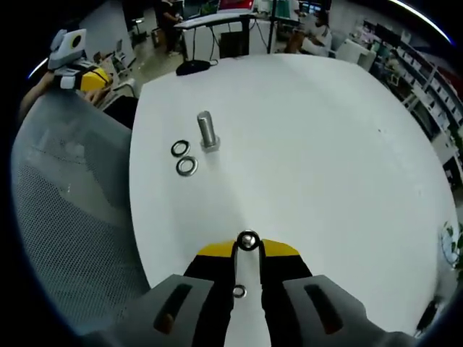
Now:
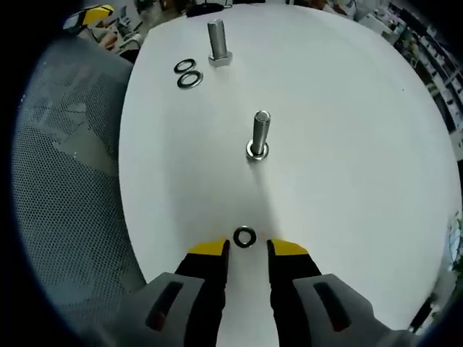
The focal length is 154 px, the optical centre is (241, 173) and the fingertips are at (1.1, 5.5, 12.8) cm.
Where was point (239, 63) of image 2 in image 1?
[227, 146]
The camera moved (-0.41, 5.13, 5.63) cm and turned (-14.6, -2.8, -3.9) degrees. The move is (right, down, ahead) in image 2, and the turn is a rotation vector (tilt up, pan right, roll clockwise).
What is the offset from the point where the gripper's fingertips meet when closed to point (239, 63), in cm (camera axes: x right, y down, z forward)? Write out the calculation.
In image 1: (227, 146)
Lens distortion: too large to triangulate
Depth ≈ 17.5 cm
Right of the camera ≈ -0.4 cm
Down from the camera ≈ -15.3 cm
Offset = (right, down, depth) − fingertips = (-0.4, -15.3, 17.5) − (1.1, 5.5, 12.8) = (-1.5, -20.8, 4.7) cm
Between the fingers? no
